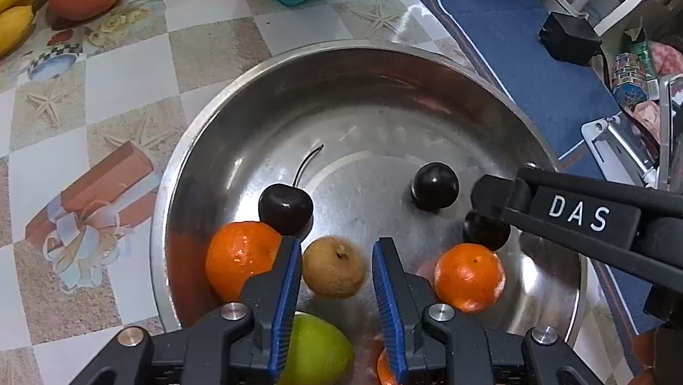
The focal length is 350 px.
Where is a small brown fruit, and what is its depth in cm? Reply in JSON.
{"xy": [334, 267], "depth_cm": 12.4}
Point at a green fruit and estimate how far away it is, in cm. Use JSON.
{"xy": [316, 356], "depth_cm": 11.8}
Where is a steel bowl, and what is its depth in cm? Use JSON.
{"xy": [227, 119], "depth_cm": 16.9}
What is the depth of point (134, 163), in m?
0.173
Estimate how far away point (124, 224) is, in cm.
15.7
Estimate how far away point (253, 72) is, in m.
0.177
